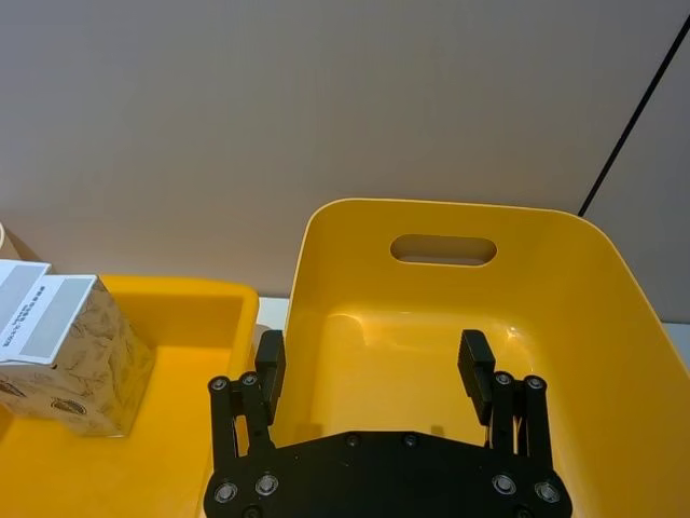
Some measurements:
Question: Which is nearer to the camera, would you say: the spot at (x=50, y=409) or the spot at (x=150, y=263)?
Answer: the spot at (x=50, y=409)

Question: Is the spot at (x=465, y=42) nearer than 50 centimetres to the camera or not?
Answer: yes

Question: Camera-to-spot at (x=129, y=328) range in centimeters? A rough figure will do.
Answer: 29 centimetres

